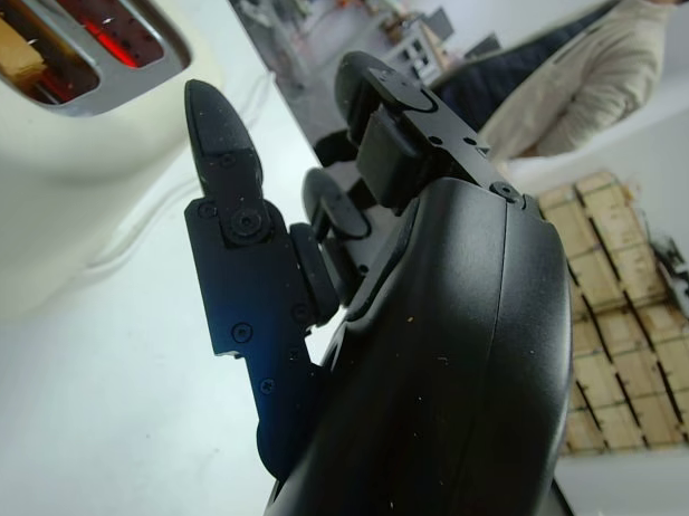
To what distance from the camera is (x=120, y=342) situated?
0.237m

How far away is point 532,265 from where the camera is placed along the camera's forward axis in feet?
0.225

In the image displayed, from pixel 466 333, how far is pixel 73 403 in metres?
0.252

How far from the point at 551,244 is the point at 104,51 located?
15.9 centimetres

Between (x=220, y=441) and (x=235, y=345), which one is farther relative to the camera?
(x=220, y=441)

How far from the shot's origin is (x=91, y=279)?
0.771 ft

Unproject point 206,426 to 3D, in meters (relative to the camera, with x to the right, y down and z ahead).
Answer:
(-0.109, 0.133, 0.263)

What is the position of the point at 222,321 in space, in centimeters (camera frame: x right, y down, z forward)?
(-2.6, 1.3, 7.1)

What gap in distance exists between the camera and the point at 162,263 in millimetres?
284

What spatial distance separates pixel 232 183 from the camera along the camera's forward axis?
0.273 feet

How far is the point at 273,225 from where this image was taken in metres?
0.082

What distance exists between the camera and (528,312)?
6.3 centimetres

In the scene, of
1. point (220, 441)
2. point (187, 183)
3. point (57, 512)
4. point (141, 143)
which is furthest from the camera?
point (187, 183)

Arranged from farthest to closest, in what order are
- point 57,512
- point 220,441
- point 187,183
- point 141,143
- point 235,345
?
point 187,183 → point 220,441 → point 57,512 → point 141,143 → point 235,345

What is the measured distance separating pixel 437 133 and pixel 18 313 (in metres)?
0.247

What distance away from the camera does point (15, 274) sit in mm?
147

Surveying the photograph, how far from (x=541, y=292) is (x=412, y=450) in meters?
0.038

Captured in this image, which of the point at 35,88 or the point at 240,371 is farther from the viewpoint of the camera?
the point at 240,371

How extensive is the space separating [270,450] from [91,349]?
8.83 inches

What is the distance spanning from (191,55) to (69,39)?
0.159 feet

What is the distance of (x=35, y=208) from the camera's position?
108 mm

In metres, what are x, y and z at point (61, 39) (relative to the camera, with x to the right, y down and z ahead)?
(-0.099, -0.076, 0.111)

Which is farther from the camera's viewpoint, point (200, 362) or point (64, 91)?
point (200, 362)
